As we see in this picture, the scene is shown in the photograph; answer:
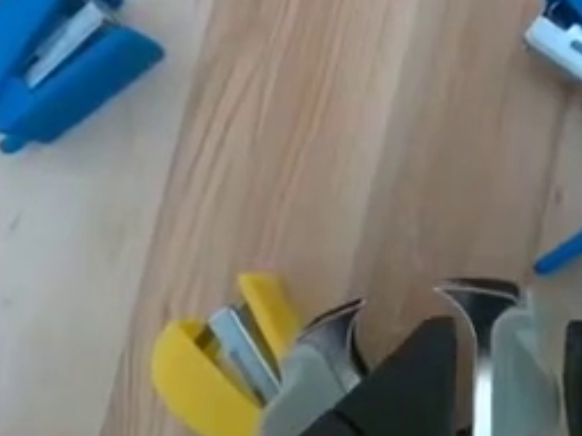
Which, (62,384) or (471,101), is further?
(62,384)

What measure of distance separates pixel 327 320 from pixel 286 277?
0.027 m

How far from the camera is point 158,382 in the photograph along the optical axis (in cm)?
14.2

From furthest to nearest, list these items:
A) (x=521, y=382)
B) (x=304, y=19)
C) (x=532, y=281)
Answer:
1. (x=304, y=19)
2. (x=532, y=281)
3. (x=521, y=382)

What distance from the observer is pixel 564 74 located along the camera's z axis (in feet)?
0.445

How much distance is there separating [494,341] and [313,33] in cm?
7.6

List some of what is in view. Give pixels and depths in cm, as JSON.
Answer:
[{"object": "yellow stapler remover", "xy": [224, 375], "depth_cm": 13.8}, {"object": "blue stapler remover", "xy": [485, 375], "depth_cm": 11.2}]

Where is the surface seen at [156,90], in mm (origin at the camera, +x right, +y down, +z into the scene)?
(-27, -27, 166)

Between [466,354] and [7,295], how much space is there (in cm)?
10.5

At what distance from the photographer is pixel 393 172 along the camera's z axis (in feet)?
0.479

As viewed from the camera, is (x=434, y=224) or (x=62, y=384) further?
(x=62, y=384)

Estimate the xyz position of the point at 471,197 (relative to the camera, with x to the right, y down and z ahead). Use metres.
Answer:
(0.035, -0.004, 0.140)

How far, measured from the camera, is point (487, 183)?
0.139 meters

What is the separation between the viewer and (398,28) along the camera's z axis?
0.148 metres

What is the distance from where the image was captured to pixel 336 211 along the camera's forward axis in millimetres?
150

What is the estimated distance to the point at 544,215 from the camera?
0.442 ft

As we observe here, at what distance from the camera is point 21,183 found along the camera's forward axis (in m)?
0.175

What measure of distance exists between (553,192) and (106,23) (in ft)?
0.312
